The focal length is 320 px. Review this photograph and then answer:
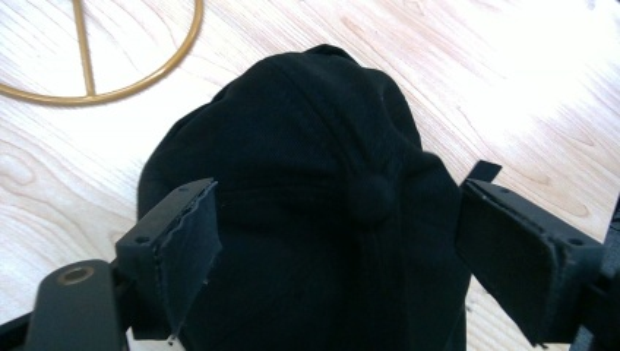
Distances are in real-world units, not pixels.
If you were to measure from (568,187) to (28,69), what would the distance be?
1.304ft

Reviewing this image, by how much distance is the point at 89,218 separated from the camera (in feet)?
0.59

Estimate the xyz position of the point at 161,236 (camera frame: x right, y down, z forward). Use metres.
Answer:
(-0.031, 0.013, 0.067)

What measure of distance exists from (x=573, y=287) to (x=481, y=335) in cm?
19.0

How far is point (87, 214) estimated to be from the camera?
0.18 metres

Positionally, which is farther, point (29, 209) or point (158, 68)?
point (158, 68)

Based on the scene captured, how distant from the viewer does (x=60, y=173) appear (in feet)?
0.60

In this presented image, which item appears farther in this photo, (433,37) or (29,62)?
(433,37)

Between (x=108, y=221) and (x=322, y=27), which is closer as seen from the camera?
(x=108, y=221)

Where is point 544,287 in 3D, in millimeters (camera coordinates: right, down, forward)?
(48, 23, 64)

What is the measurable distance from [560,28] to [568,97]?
0.07m

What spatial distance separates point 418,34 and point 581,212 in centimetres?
19.7

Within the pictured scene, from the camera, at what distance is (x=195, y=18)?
222mm

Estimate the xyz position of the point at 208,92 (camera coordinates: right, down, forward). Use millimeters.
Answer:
(-67, -56, 212)

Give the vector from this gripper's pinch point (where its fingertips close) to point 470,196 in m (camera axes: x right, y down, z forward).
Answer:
(0.037, -0.002, -0.022)

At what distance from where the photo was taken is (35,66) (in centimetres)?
19.3

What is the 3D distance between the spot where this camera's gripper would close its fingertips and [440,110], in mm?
178

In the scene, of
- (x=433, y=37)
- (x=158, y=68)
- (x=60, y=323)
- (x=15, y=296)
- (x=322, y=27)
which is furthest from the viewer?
(x=433, y=37)

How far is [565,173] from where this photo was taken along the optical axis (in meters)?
0.26

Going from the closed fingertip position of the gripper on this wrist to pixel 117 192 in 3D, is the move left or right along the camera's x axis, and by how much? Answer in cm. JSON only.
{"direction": "left", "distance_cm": 12.2}

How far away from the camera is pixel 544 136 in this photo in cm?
26.7

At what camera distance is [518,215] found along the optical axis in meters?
0.07

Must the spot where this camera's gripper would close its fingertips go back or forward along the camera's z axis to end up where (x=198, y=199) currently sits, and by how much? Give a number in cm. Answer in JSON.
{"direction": "back", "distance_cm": 2.6}

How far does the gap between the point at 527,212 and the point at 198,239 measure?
81 millimetres

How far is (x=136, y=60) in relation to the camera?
0.21 meters

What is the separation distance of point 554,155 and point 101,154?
1.114 feet

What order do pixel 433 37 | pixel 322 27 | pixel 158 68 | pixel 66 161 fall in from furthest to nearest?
pixel 433 37
pixel 322 27
pixel 158 68
pixel 66 161
